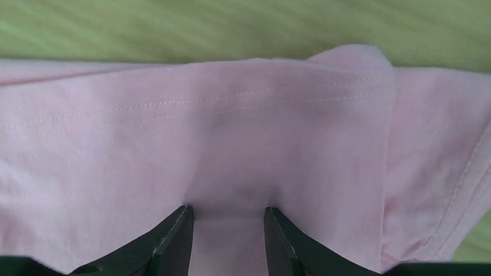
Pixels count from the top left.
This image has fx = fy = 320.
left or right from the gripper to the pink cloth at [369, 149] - right
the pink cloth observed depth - 13.5 centimeters
